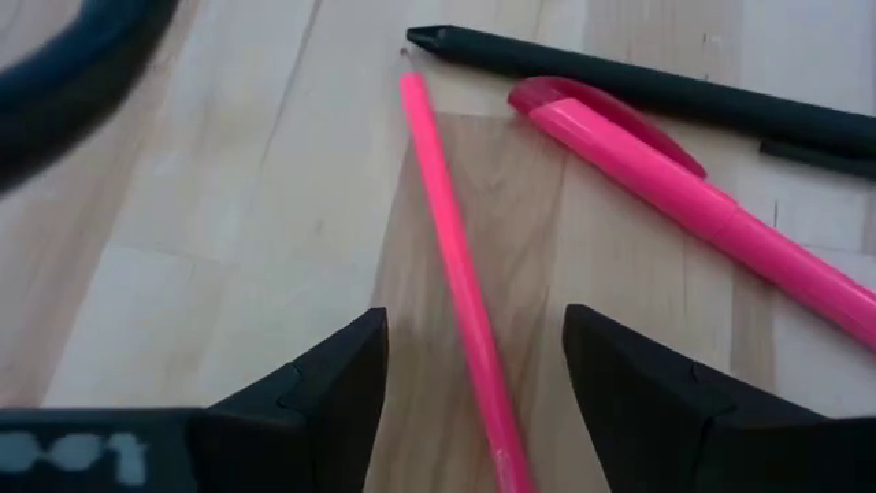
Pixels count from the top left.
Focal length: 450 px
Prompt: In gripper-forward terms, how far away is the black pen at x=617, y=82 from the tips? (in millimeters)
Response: 32 millimeters

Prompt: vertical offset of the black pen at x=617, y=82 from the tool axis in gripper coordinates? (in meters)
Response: up by 0.057 meters

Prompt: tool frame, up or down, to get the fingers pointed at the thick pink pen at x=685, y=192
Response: up

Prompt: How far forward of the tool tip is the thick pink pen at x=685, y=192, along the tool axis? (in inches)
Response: 0.4 inches

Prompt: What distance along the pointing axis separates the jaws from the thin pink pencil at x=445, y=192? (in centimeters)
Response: 2.2 centimeters

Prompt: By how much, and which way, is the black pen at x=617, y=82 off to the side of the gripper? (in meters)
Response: right by 0.038 meters

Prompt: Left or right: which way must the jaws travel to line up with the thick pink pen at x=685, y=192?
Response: right

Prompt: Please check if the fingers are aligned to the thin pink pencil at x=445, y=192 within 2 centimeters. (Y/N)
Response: N

